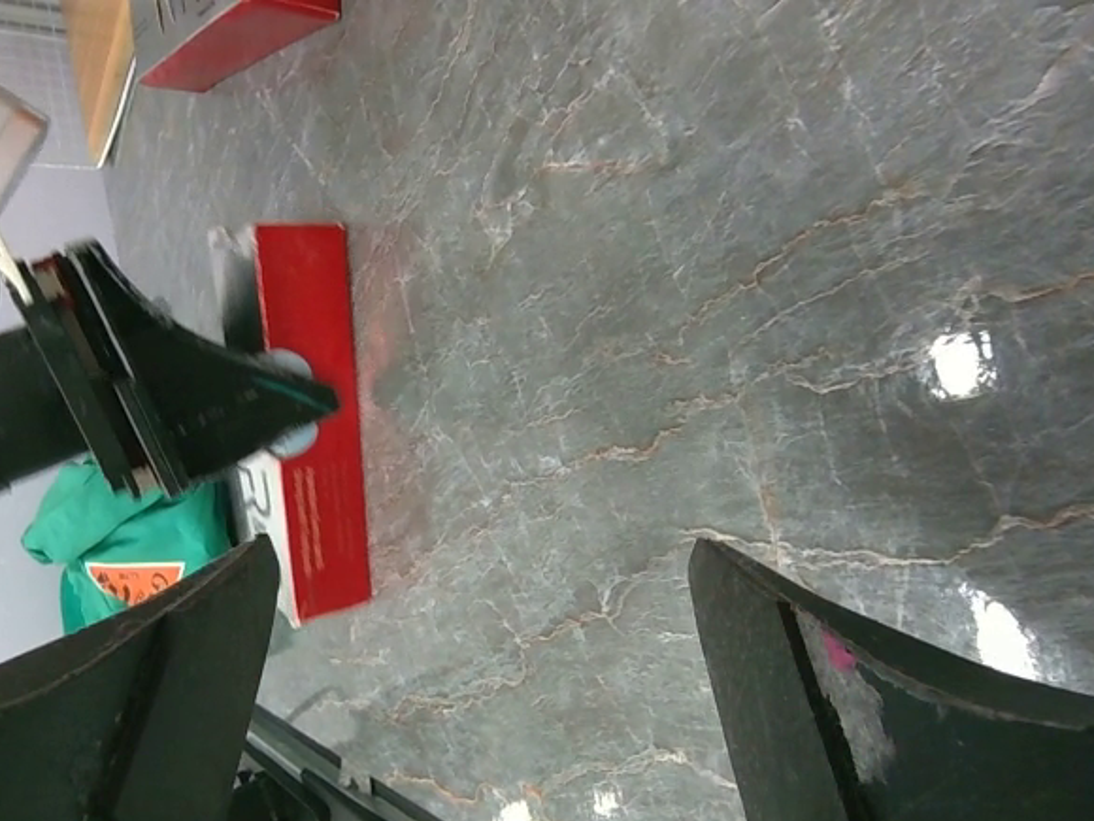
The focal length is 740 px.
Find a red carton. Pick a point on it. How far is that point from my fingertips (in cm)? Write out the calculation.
Where the fingertips would meet: at (483, 557), depth ≈ 14.9 cm
Red carton: at (300, 491), depth ≈ 34.1 cm
Ahead = object depth - fingertip depth = 34.1 - 14.9 = 19.2 cm
Right of the fingertips ≈ -8.7 cm
Down from the fingertips ≈ -0.4 cm
Straight-line distance = √(ahead² + right² + down²) = √(19.2² + (-8.7)² + (-0.4)²) = 21.1 cm
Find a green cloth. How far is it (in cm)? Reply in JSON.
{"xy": [125, 548], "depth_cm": 54.1}
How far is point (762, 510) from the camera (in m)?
0.180
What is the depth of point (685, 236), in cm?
18.5
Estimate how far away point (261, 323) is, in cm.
31.9
